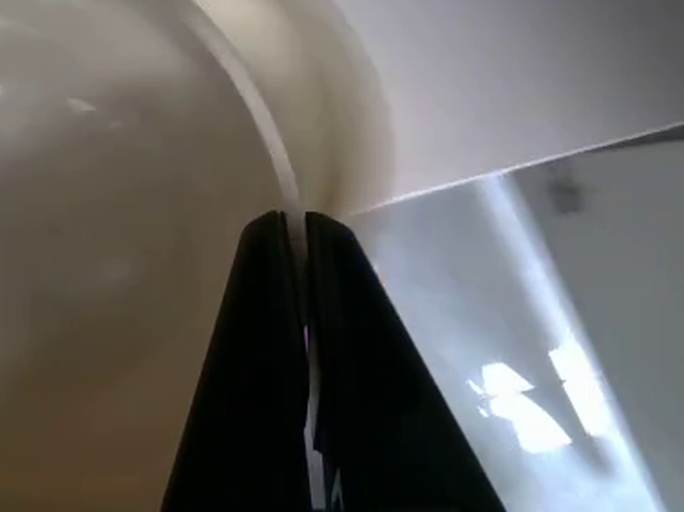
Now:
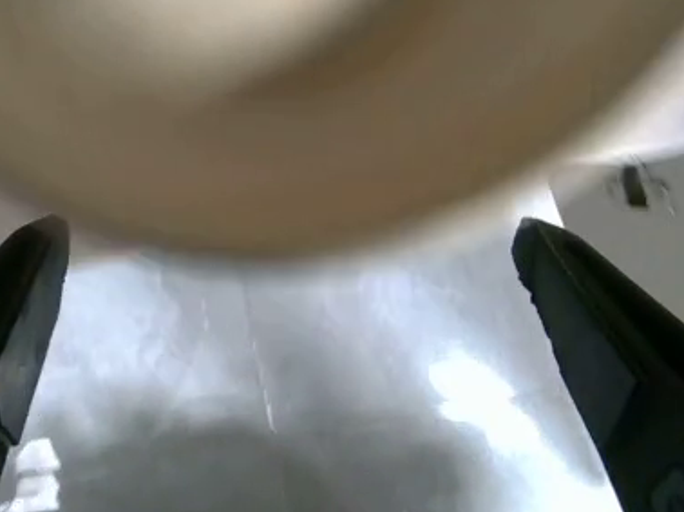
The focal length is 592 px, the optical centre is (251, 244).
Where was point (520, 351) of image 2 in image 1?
[520, 351]
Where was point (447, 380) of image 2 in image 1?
[451, 384]
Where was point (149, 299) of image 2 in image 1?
hidden
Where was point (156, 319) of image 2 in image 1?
hidden
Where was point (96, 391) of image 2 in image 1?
hidden
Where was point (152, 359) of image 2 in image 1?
hidden
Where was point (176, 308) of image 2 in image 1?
hidden
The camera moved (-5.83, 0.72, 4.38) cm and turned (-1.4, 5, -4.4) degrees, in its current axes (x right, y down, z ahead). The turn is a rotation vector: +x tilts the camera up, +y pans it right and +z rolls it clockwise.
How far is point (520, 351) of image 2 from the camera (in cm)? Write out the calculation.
Same point in image 1: (520, 351)
Lens distortion: small
Corrected for the turn = (520, 351) rotated by (1.4, -5, 4.4) degrees = (451, 350)
Parallax in x = 451 - 520 = -69 px
Pixels from centre = 451 - 251 = 200 px
Depth = (focal length × move right - pixels from centre × move ahead) / parallax = (592 × (-5.83) - 200 × 4.38) / (-69) = (-3451.36 - 876) / (-69) = -4327.36 / (-69) = 62.7 cm
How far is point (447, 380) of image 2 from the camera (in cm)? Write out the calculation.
Same point in image 1: (451, 384)
Lens distortion: small
Corrected for the turn = (451, 384) rotated by (1.4, -5, 4.4) degrees = (384, 378)
Parallax in x = 384 - 447 = -63 px
Pixels from centre = 384 - 251 = 133 px
Depth = (focal length × move right - pixels from centre × move ahead) / parallax = (592 × (-5.83) - 133 × 4.38) / (-63) = (-3451.36 - 582.54) / (-63) = -4033.9 / (-63) = 64.0 cm
